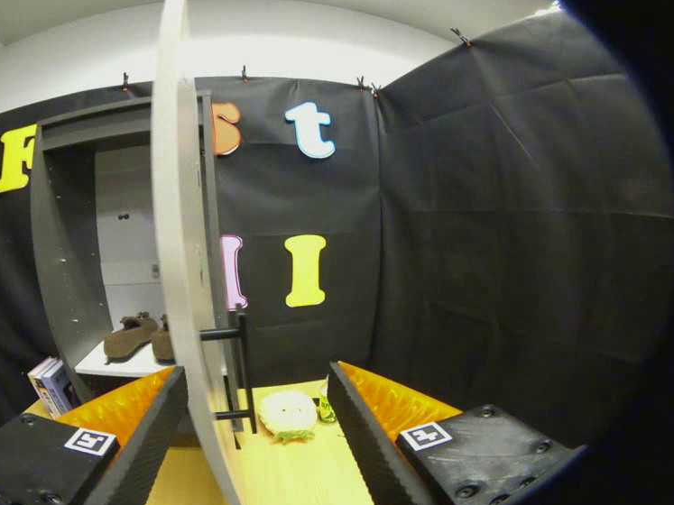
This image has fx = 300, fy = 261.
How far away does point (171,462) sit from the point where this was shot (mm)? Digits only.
474
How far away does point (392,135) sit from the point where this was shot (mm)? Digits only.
1169
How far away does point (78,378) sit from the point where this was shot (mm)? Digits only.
418
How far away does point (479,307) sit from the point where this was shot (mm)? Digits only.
869
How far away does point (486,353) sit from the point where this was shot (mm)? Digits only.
820
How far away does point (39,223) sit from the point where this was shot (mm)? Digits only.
355
